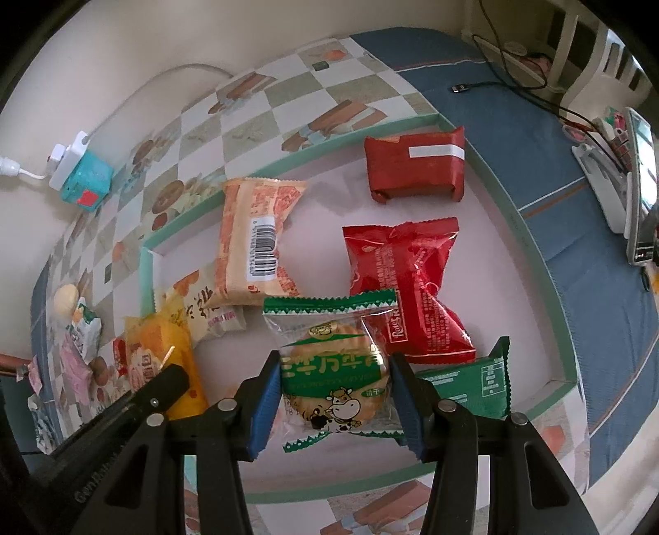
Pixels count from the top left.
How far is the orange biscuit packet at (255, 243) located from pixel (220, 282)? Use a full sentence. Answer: The estimated distance from pixel (220, 282) to the orange biscuit packet at (255, 243) is 0.031 m.
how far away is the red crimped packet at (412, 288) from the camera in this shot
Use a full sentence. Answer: From where the picture was taken, the red crimped packet at (412, 288) is about 0.119 m away.
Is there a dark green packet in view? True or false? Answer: True.
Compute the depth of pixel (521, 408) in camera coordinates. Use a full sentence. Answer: Pixel (521, 408) appears at a camera distance of 0.126 m.
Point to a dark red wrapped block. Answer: (416, 164)
